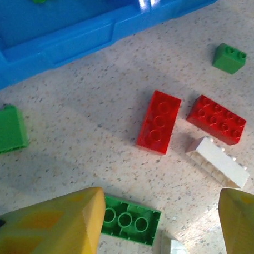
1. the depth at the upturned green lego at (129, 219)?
Somewhere near 20cm.
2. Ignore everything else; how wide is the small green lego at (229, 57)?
That'd be about 4cm.
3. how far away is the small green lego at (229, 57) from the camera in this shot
Roughly 26cm from the viewpoint.
